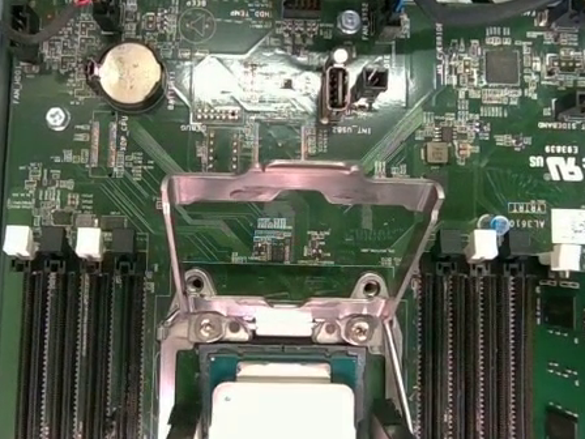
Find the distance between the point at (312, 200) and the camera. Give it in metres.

0.168 metres.

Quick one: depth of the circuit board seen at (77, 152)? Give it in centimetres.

16.2 centimetres.

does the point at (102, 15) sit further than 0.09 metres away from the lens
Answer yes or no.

Yes.

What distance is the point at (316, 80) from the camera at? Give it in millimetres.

171 millimetres.

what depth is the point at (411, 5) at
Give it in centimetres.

17.5 centimetres.

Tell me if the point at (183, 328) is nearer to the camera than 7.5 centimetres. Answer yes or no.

No.

